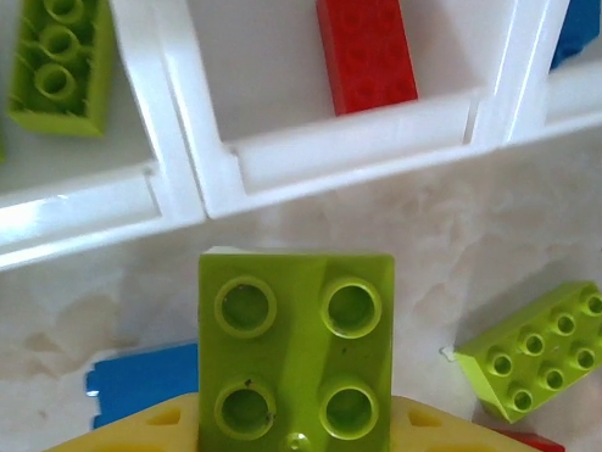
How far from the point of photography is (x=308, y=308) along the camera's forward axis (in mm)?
72

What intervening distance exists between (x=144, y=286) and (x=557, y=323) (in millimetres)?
171

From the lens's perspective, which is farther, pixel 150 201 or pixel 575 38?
pixel 575 38

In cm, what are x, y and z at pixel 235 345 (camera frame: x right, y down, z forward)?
(-1.0, 1.8, 7.2)

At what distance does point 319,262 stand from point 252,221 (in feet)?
0.46

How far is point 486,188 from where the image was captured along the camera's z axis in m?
0.23

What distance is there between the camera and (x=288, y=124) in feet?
0.71

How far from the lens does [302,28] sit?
224 millimetres

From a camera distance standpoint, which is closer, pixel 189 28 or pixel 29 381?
pixel 189 28

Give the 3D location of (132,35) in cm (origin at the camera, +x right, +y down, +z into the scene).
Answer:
(-4.7, -5.3, 13.5)

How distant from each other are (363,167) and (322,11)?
79 mm

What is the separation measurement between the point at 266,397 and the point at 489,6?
15.5 centimetres

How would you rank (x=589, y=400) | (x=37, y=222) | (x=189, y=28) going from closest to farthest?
(x=189, y=28)
(x=37, y=222)
(x=589, y=400)

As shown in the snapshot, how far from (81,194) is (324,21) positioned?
0.421 ft

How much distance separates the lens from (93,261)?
0.654 feet

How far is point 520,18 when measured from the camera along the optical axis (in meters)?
0.16

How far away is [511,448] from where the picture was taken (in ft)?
0.23

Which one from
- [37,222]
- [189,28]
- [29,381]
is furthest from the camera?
[29,381]

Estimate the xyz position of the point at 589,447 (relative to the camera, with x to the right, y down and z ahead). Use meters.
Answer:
(0.129, 0.099, 0.211)

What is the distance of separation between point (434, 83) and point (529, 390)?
0.13 metres

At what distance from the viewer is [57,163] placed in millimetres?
202

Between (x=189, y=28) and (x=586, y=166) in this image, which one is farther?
(x=586, y=166)

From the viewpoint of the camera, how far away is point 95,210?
165 millimetres
